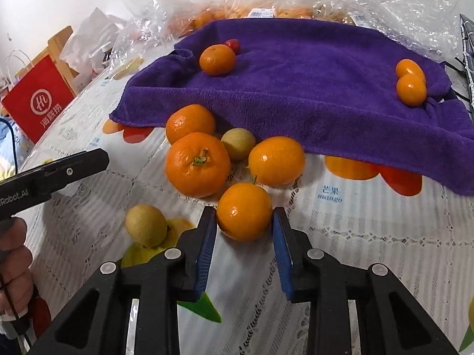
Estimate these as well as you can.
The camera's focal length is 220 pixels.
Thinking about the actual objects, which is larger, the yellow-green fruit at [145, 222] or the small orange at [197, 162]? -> the small orange
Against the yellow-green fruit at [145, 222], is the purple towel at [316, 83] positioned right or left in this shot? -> right
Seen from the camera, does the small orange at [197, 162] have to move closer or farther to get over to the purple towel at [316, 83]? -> farther
